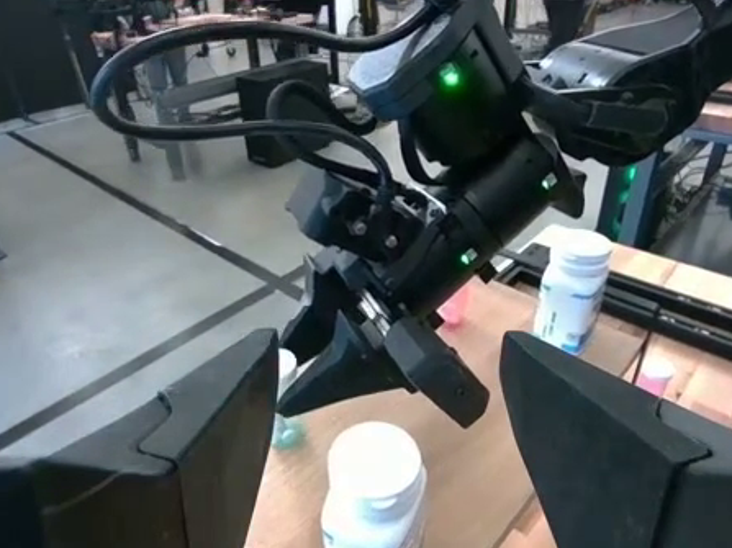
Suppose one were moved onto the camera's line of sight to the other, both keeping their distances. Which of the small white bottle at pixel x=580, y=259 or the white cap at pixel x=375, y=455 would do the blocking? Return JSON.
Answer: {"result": "the white cap"}
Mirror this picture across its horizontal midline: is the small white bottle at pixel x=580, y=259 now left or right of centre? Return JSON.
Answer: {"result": "right"}
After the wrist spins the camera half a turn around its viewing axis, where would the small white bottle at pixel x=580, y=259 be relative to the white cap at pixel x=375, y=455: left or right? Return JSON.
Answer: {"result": "left"}
